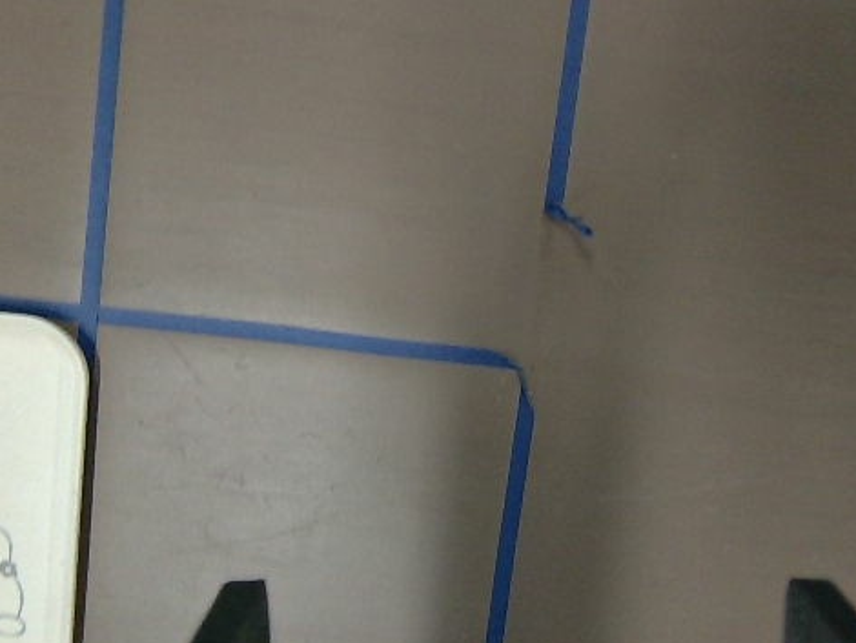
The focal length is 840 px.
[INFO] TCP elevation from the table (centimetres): 30.8
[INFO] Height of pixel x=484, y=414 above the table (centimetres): 0.0
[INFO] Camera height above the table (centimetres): 46.1
